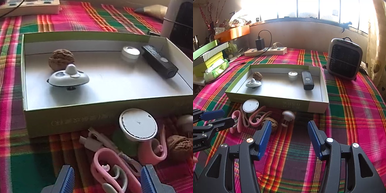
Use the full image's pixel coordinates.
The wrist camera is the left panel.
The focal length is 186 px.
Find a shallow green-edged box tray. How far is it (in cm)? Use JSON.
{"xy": [107, 115], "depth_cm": 16.4}
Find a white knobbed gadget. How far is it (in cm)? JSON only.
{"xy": [68, 77], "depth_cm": 18.4}
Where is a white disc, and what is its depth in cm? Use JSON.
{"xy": [138, 124], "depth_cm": 15.4}
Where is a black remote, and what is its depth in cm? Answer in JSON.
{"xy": [159, 61], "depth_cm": 25.6}
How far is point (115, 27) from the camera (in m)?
0.37
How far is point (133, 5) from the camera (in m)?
0.57
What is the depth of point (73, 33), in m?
0.24
